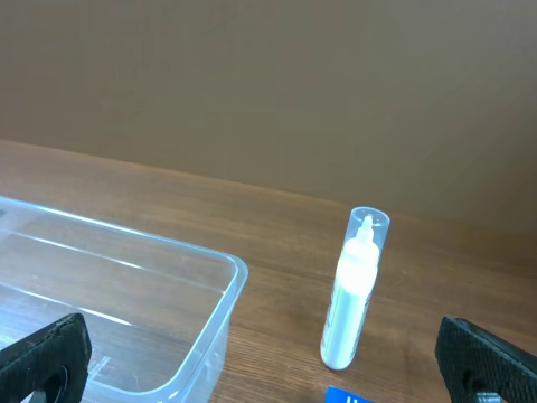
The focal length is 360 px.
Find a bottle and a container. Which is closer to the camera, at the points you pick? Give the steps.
Bottle: pixel (367, 231), depth ~ 26.9 cm
Container: pixel (41, 263), depth ~ 39.0 cm
Comparison: 26.9 < 39.0
Closer to the camera: bottle
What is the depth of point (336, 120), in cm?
55.9
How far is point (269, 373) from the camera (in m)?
0.299
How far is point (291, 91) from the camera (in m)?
0.556
